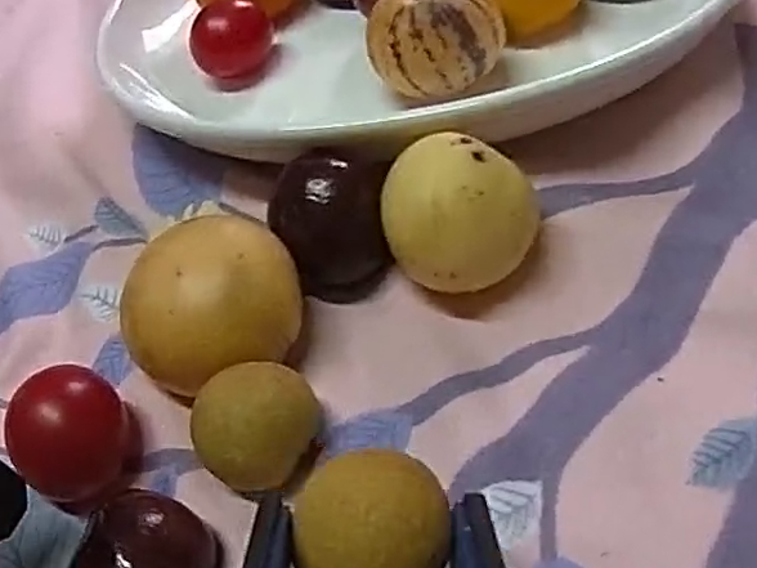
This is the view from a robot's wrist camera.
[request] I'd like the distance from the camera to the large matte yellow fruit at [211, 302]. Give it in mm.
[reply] Approximately 178 millimetres.
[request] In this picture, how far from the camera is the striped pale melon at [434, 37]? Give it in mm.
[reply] Close to 225 millimetres.
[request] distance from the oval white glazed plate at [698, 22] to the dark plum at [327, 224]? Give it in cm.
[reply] I'd say 12 centimetres.
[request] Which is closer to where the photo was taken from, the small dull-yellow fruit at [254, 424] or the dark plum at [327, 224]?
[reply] The closer one is the small dull-yellow fruit.
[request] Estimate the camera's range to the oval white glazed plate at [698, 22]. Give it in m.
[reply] Depth: 0.20 metres.
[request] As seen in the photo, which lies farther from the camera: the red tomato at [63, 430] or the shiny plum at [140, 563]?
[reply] The farther one is the red tomato.
